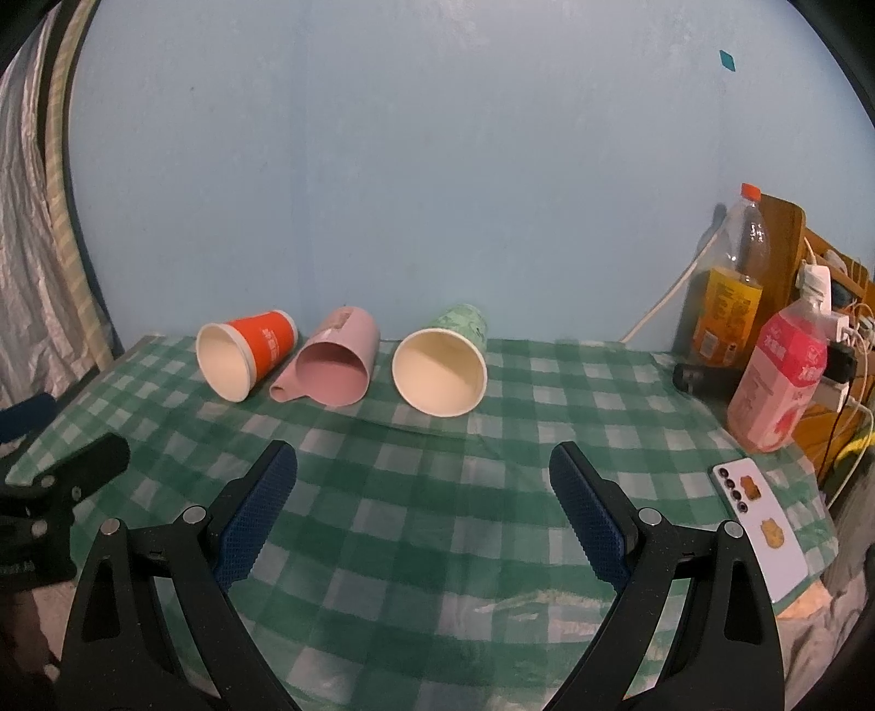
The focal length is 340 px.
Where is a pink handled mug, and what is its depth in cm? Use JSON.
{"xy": [334, 367], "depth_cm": 35.0}
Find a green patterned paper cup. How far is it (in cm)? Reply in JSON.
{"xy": [446, 364], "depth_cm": 35.8}
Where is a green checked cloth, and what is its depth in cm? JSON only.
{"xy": [427, 520], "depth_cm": 21.9}
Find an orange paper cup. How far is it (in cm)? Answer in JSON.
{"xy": [249, 359], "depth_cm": 30.6}
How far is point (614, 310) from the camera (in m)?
0.40
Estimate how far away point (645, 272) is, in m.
0.36
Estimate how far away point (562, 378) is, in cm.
36.7
